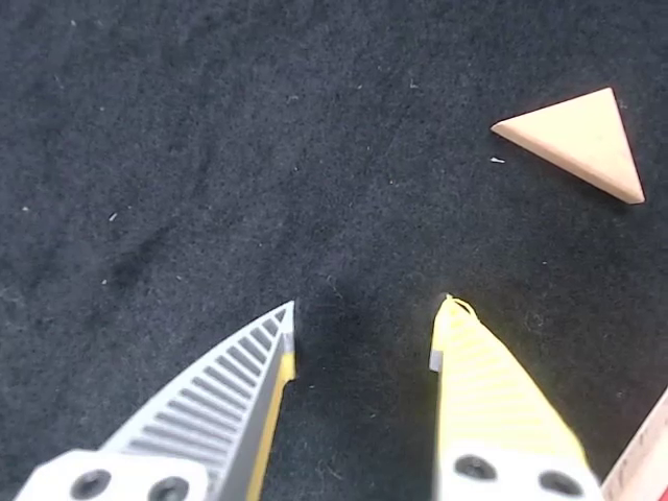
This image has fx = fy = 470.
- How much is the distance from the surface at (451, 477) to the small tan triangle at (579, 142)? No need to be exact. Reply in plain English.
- Straight-line distance, the surface at (451, 477) to the small tan triangle at (579, 142): 0.10 meters.
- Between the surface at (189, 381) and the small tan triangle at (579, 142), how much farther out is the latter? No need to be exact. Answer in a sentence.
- The small tan triangle at (579, 142) is farther from the camera than the surface at (189, 381) by 0.04 meters.
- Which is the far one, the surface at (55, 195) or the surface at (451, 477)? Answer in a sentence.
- Comparing how far the surface at (55, 195) and the surface at (451, 477) are from the camera, the farther is the surface at (55, 195).
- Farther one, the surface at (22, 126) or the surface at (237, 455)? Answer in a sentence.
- As for the surface at (22, 126) and the surface at (237, 455), the farther away is the surface at (22, 126).
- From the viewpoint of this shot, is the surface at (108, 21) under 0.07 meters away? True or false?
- false
